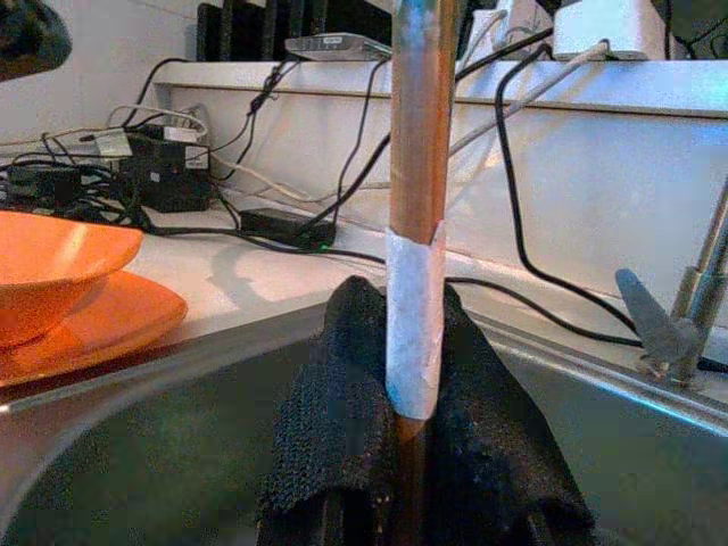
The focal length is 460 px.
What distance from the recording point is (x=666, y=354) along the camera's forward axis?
33.2 cm

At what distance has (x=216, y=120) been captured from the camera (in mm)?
773

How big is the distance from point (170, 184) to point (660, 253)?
639mm

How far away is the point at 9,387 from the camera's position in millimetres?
247

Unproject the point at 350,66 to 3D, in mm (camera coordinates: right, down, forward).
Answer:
(-13, -244, 552)

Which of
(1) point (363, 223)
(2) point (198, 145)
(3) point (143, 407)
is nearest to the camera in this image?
(3) point (143, 407)

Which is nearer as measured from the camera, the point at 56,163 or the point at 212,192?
the point at 56,163

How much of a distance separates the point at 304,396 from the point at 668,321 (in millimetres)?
347

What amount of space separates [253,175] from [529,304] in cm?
45.1

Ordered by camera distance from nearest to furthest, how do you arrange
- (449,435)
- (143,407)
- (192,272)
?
(449,435), (143,407), (192,272)

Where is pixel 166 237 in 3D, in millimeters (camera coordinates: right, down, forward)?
(-249, -37, 577)

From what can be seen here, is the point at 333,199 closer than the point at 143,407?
No

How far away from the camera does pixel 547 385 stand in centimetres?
35.9

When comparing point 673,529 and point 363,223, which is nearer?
point 673,529

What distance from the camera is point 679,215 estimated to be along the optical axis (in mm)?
378

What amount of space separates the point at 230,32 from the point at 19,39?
618mm

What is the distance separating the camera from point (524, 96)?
0.392 m

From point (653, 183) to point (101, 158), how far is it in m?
0.729

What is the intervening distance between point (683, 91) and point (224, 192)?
24.24 inches

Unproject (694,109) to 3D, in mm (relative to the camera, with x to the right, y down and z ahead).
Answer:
(258, -121, 349)

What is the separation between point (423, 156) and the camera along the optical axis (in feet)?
0.204

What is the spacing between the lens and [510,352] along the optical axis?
14.87 inches

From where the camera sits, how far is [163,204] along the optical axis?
689 millimetres
